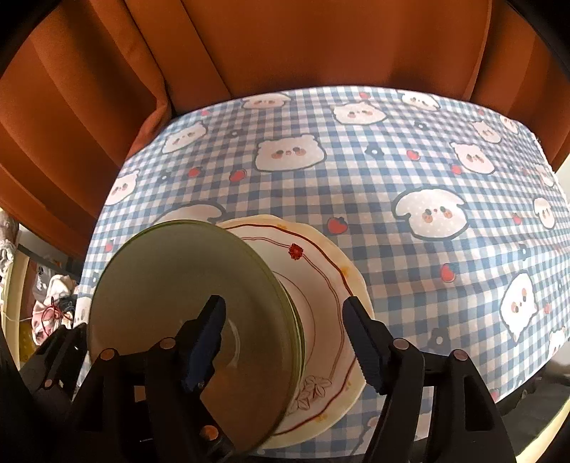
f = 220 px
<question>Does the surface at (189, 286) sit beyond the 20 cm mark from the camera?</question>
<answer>no</answer>
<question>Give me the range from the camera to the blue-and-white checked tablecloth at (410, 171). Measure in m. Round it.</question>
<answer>Approximately 0.26 m.</answer>
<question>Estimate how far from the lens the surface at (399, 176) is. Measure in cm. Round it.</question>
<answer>Looks like 26 cm.</answer>
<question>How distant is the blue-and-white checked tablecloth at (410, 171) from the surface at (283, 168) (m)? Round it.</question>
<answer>My estimate is 0.18 m.</answer>
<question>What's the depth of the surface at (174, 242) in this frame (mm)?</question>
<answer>The camera is 113 mm from the surface at (174, 242).</answer>
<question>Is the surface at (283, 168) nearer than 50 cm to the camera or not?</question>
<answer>yes</answer>
